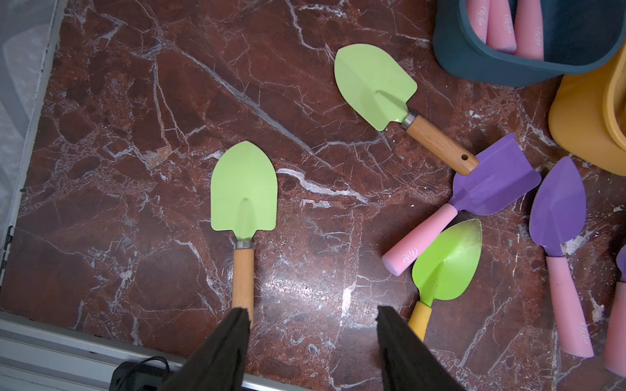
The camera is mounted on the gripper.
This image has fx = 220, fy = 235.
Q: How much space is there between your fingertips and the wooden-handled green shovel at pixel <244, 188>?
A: Around 7.3 in to the wooden-handled green shovel at pixel <244, 188>.
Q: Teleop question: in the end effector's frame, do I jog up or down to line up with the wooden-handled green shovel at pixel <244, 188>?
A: To aim directly at the wooden-handled green shovel at pixel <244, 188>, the end effector must shift, in its own frame, down.
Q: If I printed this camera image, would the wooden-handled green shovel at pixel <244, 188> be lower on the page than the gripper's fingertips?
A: No.
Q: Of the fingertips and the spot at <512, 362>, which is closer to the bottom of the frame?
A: The spot at <512, 362> is closer to the bottom edge than the fingertips.
